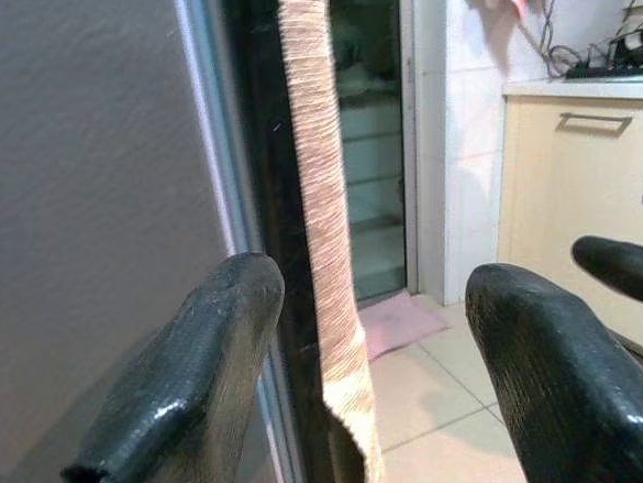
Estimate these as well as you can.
Compute the depth of pixel (15, 206) in camera coordinates.
[A] 22.7 cm
[B] 98.6 cm
[C] 47.3 cm
[D] 10.9 cm
[D]
Find the depth of pixel (539, 32).
[A] 89.0 cm
[B] 127.8 cm
[B]
From the camera's point of view, which is nearer: pixel (290, 68) or pixel (590, 330)?
[A] pixel (290, 68)
[B] pixel (590, 330)
[B]
How much distance separates the camera from pixel (36, 109)?
[A] 10.3 cm
[B] 16.9 cm
[C] 27.6 cm
[A]
Need depth of pixel (53, 199) from the camera.
[A] 4.6 cm
[B] 11.1 cm
[C] 7.1 cm
[B]
What's the range from the camera to pixel (623, 100)?
[A] 101.3 cm
[B] 69.7 cm
[C] 147.3 cm
[A]
Report the point-to-point distance between pixel (290, 68) and pixel (53, 199).
[A] 6.9 cm
[B] 28.3 cm
[C] 57.2 cm
[D] 14.0 cm
[A]
